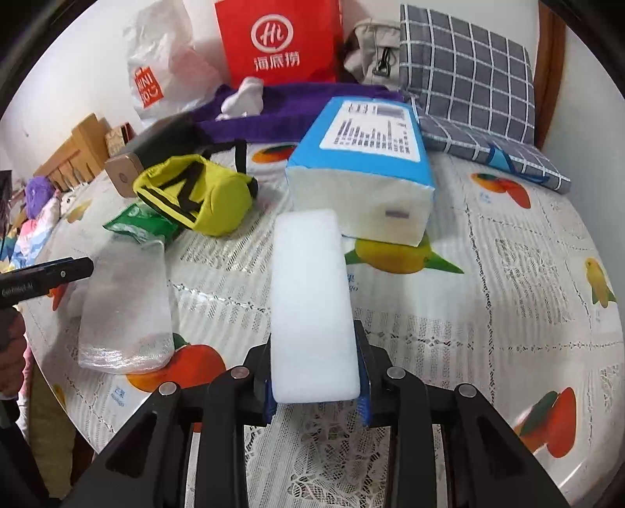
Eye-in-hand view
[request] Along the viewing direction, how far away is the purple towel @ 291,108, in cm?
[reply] approx. 35.2cm
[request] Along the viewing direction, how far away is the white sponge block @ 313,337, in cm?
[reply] approx. 7.6cm
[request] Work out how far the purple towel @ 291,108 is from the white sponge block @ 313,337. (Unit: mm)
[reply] approx. 409mm
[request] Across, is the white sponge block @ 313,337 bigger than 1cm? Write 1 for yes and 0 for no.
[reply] 1
